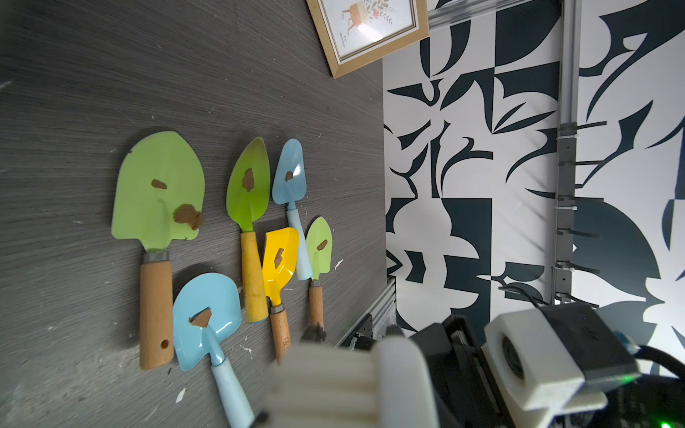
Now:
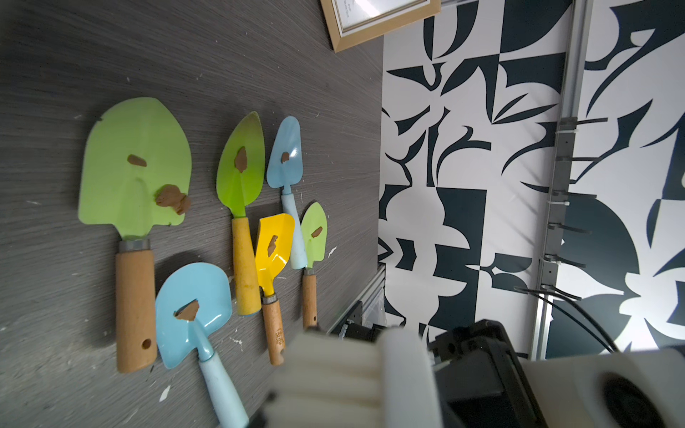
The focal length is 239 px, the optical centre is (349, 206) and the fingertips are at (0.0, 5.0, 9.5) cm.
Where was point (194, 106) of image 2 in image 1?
[207, 135]
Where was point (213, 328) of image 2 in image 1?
[224, 335]
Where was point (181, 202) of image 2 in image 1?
[195, 219]
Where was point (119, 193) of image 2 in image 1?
[144, 213]
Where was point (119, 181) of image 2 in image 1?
[144, 202]
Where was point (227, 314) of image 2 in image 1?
[237, 322]
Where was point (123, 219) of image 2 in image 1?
[147, 234]
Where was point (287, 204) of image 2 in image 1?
[292, 218]
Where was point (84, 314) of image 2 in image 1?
[113, 317]
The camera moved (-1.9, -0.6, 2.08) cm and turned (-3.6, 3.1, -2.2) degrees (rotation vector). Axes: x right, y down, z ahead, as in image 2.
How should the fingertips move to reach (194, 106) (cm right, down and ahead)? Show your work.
Same point in image 1: (207, 135)
Lens distortion: small
Corrected for the turn = (207, 135) rotated by (3.6, -3.1, 2.2) degrees = (189, 109)
Shift in x = 189 - 194 = -5 px, too small to triangulate
Depth: about 22.3 cm
Right of the camera: about -14.5 cm
Down from the camera: about -8.7 cm
From the fingertips = (right, down, depth) - fingertips = (-14.5, -8.7, 22.3) - (0.0, 5.0, 9.5) = (-14.5, -13.7, 12.8) cm
Would closing now pinch that exact spot? no
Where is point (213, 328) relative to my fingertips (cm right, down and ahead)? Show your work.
Same point in image 1: (224, 335)
Lens distortion: small, but non-square pixels can throw off triangulation
Depth: about 25.4 cm
Right of the camera: about -14.4 cm
Down from the camera: about 12.2 cm
From the fingertips = (right, down, depth) - fingertips = (-14.4, 12.2, 25.4) - (0.0, 5.0, 9.5) = (-14.4, 7.2, 15.9) cm
Would closing now pinch that exact spot? no
